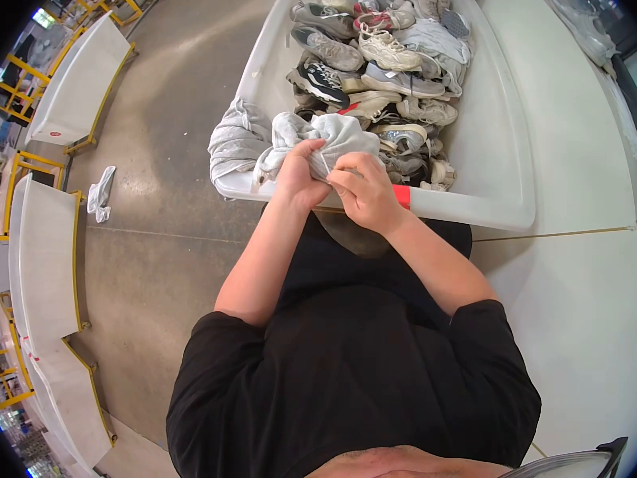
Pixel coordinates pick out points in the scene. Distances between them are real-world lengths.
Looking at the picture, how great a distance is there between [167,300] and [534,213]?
183.8 centimetres

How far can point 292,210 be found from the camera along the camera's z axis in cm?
37.1

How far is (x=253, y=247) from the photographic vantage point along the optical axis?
1.272 ft

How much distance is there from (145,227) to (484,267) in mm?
1938

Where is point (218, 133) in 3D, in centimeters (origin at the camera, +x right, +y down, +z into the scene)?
(-23.0, -24.0, 48.4)

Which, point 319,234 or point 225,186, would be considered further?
point 319,234

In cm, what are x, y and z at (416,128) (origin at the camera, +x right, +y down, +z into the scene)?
(33.4, -38.6, 73.5)

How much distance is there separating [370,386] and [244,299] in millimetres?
247

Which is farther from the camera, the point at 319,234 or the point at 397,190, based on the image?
the point at 319,234

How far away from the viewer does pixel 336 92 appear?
631 mm

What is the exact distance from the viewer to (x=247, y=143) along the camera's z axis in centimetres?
49.4

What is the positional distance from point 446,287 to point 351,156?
260 mm

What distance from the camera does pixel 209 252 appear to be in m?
1.322

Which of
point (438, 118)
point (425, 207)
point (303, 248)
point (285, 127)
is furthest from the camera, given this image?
point (438, 118)

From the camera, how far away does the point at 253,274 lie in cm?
37.9

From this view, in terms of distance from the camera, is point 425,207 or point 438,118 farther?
point 438,118

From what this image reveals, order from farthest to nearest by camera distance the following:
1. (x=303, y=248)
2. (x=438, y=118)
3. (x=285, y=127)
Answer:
(x=438, y=118) > (x=303, y=248) > (x=285, y=127)

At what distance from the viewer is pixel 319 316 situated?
37.2 cm

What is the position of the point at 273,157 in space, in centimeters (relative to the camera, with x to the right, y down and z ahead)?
(-7.4, -13.5, 38.4)

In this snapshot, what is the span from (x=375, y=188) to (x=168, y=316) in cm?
158.2

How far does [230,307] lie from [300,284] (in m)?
0.196

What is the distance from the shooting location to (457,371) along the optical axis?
220mm

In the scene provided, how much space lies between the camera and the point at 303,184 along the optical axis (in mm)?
368
